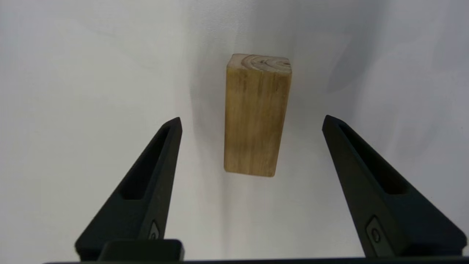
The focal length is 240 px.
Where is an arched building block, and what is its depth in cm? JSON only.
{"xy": [257, 113], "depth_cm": 11.0}
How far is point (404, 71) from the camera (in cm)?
12.0
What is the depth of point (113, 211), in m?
0.071
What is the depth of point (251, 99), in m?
0.107
